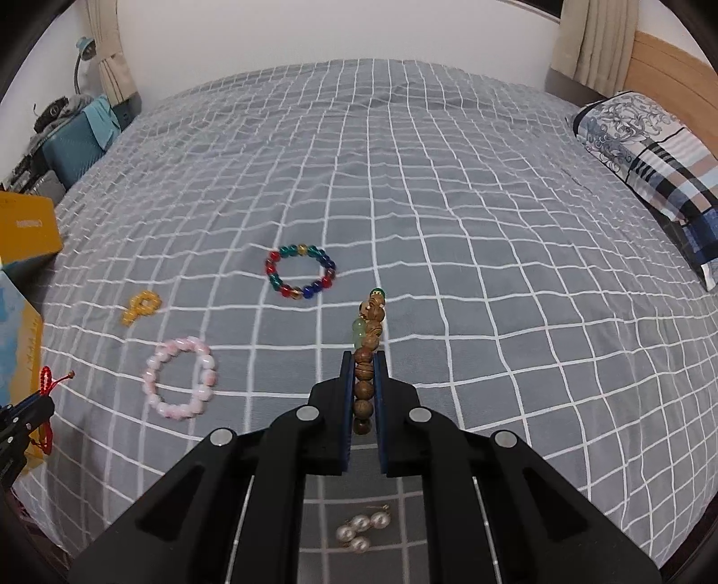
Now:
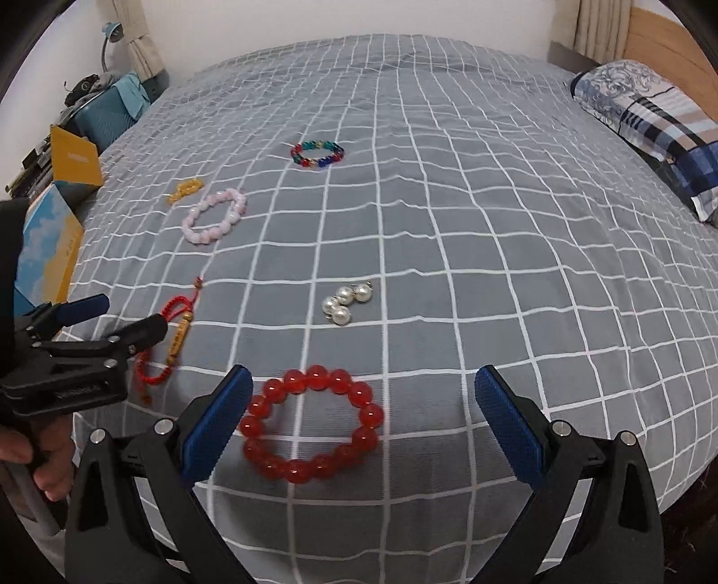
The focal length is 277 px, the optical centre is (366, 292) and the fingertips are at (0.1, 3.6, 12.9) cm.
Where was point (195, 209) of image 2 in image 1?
[155, 358]
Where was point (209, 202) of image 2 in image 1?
[170, 351]
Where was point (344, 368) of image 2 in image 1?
out of view
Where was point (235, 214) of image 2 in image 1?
[205, 388]
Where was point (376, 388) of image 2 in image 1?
out of view
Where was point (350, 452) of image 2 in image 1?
out of view
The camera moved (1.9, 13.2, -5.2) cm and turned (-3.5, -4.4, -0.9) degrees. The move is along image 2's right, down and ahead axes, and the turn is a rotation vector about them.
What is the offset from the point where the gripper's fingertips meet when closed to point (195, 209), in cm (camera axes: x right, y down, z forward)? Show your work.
Match in image 1: (155, 358)
Lens distortion: too large to triangulate
Estimated depth ≈ 24.6 cm
Right of the camera ≈ -18.4 cm
Down from the camera ≈ -8.9 cm
From the fingertips = (right, down, depth) − fingertips = (-18.4, -8.9, 24.6) − (0.1, 3.6, 12.9) = (-18.5, -12.5, 11.7) cm
Would the fingertips close on that exact spot? no
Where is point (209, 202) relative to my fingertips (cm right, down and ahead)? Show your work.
Match in image 1: (170, 351)
Lens distortion: too large to triangulate
Estimated depth ≈ 25.2 cm
Right of the camera ≈ -16.9 cm
Down from the camera ≈ -9.7 cm
From the fingertips = (right, down, depth) − fingertips = (-16.9, -9.7, 25.2) − (0.1, 3.6, 12.9) = (-17.0, -13.3, 12.3) cm
Would the fingertips close on that exact spot? no
